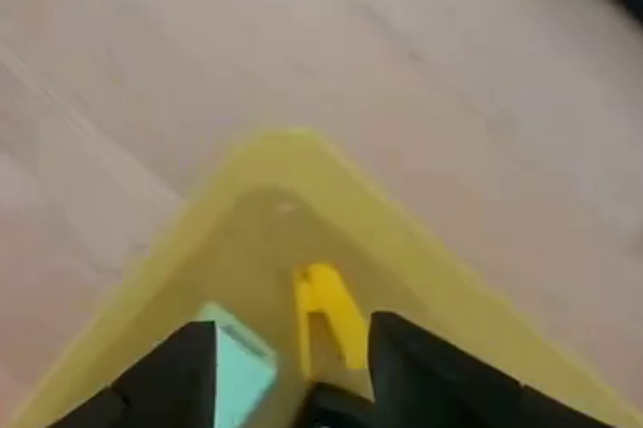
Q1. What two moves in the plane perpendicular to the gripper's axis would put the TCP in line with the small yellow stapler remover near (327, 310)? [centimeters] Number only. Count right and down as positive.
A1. 2.1, 3.9

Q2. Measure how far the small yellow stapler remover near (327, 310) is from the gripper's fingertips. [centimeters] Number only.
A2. 9.6

